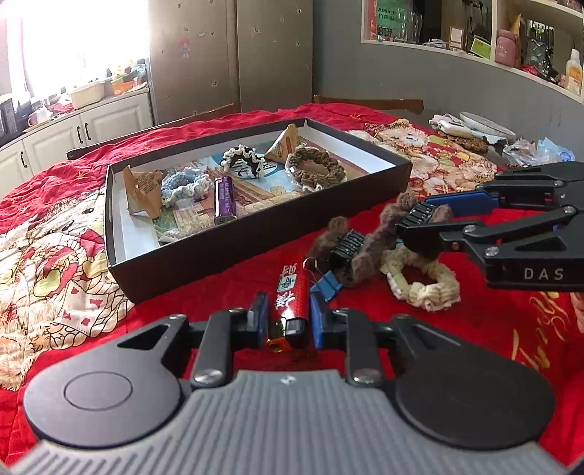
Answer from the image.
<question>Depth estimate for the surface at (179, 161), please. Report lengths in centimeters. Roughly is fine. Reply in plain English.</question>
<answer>In camera coordinates, the surface at (179, 161) has a depth of 35 cm.</answer>
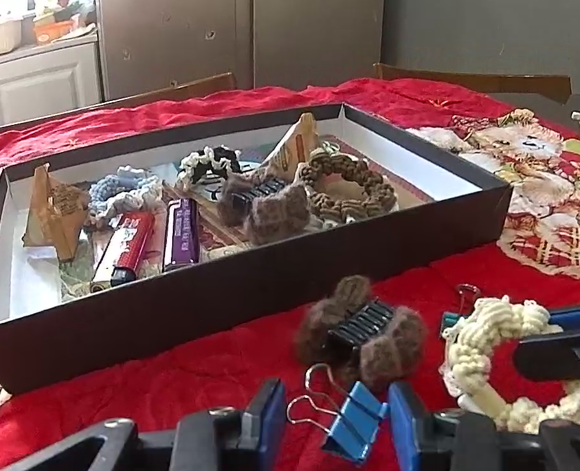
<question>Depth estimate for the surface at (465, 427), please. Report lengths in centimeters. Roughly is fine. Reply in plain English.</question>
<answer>In camera coordinates, the surface at (465, 427) has a depth of 9 cm.</answer>
